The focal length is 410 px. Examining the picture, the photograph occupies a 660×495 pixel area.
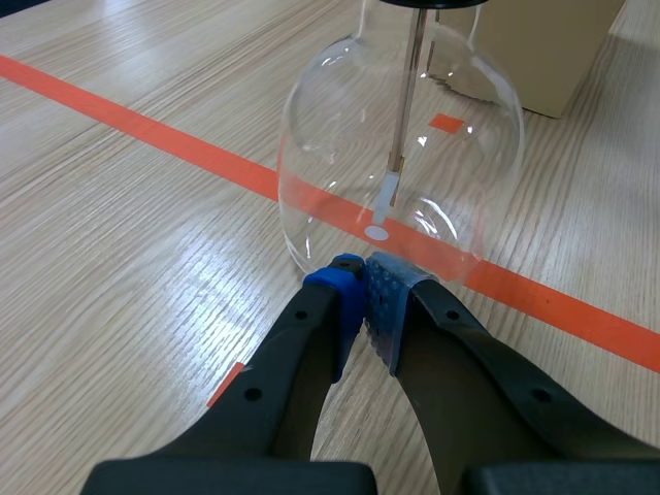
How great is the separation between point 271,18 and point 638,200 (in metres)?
0.323

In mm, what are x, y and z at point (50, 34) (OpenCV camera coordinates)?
(-234, -183, 332)

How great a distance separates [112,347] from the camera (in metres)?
0.163

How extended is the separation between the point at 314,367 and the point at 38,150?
23.8cm

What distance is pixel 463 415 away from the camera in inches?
3.64

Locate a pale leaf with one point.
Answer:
[390,193]

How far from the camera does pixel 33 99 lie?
0.272 meters

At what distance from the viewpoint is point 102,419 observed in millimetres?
146

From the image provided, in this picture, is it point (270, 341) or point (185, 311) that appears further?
point (185, 311)

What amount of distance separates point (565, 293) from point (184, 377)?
17.0cm

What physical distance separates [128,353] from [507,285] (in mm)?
168

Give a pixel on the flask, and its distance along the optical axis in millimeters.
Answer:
[340,135], 254 millimeters

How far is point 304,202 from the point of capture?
8.46 inches

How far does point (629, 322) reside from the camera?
0.581 feet

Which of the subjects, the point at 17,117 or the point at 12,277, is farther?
the point at 17,117

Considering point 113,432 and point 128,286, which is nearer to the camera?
point 113,432

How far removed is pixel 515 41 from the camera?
0.840ft

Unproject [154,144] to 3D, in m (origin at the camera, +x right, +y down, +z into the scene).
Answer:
(-0.108, -0.067, 0.244)

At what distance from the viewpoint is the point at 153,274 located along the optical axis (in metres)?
0.185
